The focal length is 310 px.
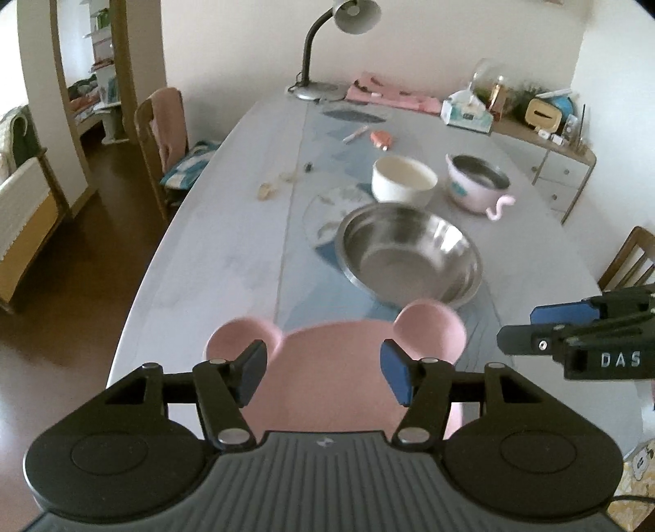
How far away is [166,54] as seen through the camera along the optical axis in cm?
93.3

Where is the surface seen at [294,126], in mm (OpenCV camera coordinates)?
(-77, -379, 735)

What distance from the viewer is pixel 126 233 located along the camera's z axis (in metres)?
1.50

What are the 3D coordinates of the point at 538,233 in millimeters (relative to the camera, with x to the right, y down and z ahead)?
(437, -80, 512)

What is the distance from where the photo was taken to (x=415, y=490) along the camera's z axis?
0.140ft

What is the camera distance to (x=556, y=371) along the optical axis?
0.31 meters

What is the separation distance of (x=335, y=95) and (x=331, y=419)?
0.99 m

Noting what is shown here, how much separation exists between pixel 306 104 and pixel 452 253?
2.418ft

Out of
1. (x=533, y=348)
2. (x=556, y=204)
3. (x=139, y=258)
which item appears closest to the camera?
(x=533, y=348)

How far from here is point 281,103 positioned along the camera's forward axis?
870mm

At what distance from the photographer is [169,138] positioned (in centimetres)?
103.2

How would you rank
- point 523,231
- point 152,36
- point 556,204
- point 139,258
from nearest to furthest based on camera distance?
point 523,231 → point 556,204 → point 139,258 → point 152,36

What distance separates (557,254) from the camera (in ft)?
1.56

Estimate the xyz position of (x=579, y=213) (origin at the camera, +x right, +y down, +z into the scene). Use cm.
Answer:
(118.1, -27.5, 103.7)

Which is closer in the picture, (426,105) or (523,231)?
(523,231)

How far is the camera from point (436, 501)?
39mm

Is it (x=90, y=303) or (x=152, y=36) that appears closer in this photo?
(x=90, y=303)

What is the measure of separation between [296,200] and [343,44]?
0.91m

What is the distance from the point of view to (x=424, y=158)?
667 millimetres

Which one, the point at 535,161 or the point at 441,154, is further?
the point at 535,161

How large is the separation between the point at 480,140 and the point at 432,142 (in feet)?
0.70

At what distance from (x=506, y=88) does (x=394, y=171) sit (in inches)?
31.68

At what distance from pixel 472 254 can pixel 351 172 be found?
309mm
